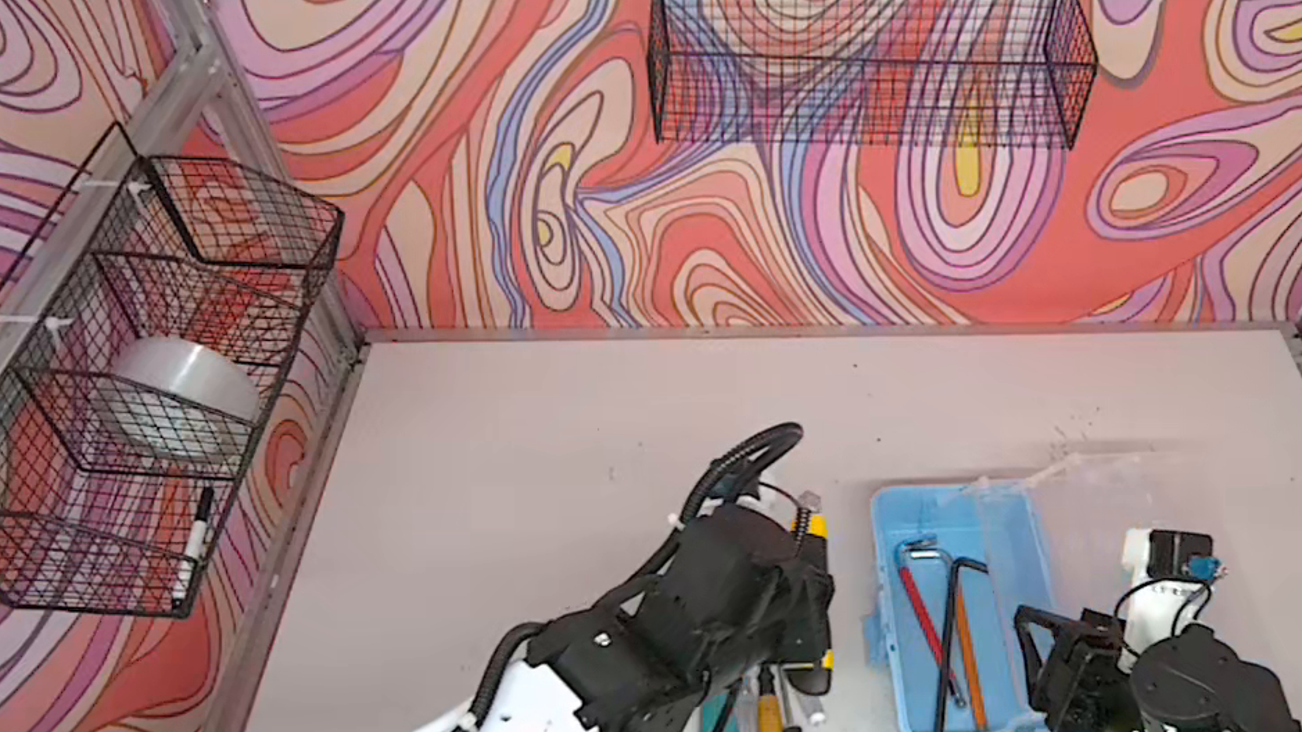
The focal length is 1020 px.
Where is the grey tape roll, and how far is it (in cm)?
(186, 404), 70.9 cm
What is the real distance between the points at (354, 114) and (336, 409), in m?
0.360
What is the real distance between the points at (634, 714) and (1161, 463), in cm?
61.9
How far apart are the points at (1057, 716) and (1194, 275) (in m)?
0.776
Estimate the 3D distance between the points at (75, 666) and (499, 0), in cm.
68.3
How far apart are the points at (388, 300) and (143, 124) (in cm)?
38.7
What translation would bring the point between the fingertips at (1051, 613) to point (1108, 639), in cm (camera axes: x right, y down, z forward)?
1.3, 0.0, -9.1
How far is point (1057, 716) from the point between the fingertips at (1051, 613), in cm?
10.9
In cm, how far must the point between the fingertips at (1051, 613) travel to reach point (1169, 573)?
13.3
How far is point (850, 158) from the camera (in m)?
1.114
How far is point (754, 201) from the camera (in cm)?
115.3
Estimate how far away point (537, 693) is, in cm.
53.4
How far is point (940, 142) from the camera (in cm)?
110.0
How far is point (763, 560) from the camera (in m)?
0.593
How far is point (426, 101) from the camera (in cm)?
104.4
